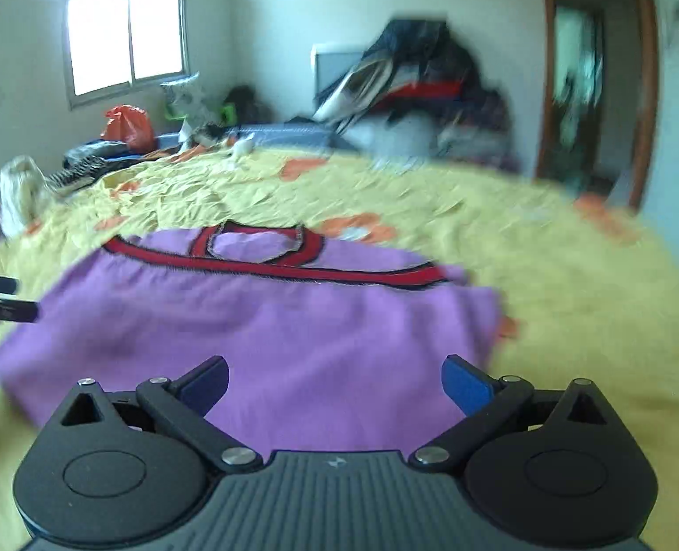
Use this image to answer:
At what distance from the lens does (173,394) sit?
0.083 meters

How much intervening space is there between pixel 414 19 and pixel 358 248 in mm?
2125

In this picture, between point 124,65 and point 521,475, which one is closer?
point 521,475

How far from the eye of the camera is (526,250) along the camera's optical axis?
0.337m

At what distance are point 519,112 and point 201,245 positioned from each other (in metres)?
2.241

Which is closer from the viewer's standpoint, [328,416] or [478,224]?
[328,416]

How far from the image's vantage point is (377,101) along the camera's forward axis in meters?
1.685

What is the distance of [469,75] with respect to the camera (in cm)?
156.8

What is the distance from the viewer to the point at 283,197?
1.674 feet

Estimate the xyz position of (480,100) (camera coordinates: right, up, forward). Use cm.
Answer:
(85.2, 106.0, 165.1)

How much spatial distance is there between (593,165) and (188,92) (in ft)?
13.584

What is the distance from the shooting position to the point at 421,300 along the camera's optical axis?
0.873 ft

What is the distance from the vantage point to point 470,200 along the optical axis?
46.2cm

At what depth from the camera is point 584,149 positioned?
2798 mm

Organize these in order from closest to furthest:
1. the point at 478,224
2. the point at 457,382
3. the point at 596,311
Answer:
1. the point at 457,382
2. the point at 596,311
3. the point at 478,224

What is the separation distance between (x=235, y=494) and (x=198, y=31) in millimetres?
3242

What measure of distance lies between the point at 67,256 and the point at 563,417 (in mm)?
599

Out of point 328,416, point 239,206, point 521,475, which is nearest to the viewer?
point 521,475

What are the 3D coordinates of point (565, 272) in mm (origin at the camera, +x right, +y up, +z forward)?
(244, 5, 295)

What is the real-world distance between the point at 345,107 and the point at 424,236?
165.2 cm

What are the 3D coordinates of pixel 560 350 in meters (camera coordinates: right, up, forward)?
(0.173, -0.058, 0.211)

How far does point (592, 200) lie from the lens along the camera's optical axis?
480 millimetres

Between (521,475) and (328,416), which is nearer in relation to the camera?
(521,475)
